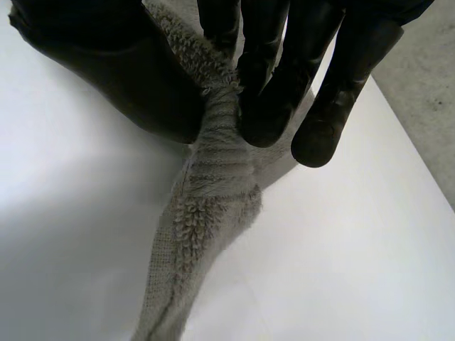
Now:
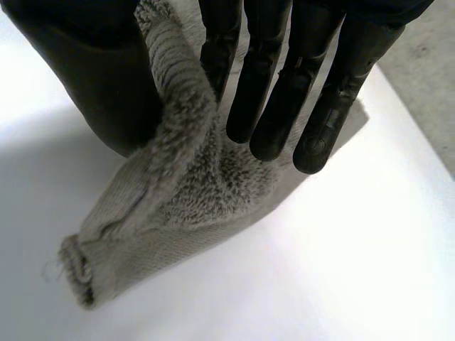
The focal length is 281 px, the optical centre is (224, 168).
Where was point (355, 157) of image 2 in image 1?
[350, 215]
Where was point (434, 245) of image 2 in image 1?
[426, 302]
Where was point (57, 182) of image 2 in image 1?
[96, 250]
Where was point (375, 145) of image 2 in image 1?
[376, 200]
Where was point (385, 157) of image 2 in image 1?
[385, 212]
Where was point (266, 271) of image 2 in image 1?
[246, 323]
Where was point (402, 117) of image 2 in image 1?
[413, 167]
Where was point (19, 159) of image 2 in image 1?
[73, 233]
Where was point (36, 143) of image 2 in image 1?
[85, 220]
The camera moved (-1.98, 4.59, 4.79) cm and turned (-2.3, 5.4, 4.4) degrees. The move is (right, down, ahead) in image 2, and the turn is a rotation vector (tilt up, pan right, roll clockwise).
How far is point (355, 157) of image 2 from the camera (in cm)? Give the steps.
Match in image 1: (350, 215)
Lens distortion: small
With the camera's turn undone = (350, 215) rotated by (2.3, -5.4, -4.4) degrees = (321, 194)
Parallax in y = 194 - 157 = 37 px
Pixels from centre = 194 - 168 = 26 px
Depth = (focal length * move down - pixels from centre * move ahead) / parallax = (281 * 4.59 - 26 * 4.79) / 37 = (1289.79 - 124.54) / 37 = 1165.25 / 37 = 31.5 cm
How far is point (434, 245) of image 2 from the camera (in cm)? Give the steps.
Match in image 1: (426, 302)
Lens distortion: small
With the camera's turn undone = (426, 302) rotated by (2.3, -5.4, -4.4) degrees = (394, 267)
Parallax in x = 394 - 434 = -40 px
Pixels from centre = 394 - 224 = 170 px
Depth = (focal length * move right - pixels from centre * move ahead) / parallax = (281 * (-1.98) - 170 * 4.79) / (-40) = (-556.38 - 814.3) / (-40) = -1370.68 / (-40) = 34.3 cm
